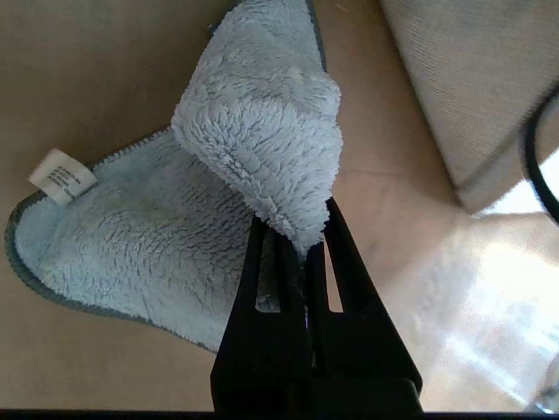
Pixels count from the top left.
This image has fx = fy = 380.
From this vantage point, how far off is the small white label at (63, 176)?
Its depth is about 17.5 centimeters.
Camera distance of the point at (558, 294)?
It's roughly 80.3 centimeters from the lens.
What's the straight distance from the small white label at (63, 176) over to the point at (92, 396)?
16.9 centimeters
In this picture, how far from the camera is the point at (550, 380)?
Close to 110.3 centimeters.
